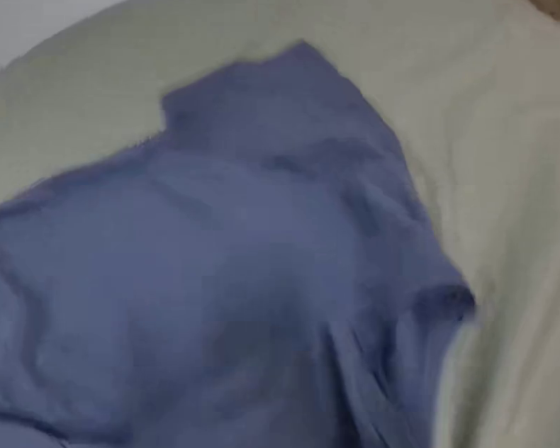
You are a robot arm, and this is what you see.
Nearer to camera: the surface at (201,140), or the surface at (174,305)?

The surface at (174,305).

How much farther from the camera is the surface at (78,119) than the surface at (402,237)?

0.259 m.

Is the surface at (438,38) nearer to the point the photo was taken from than the surface at (552,168)?

No.

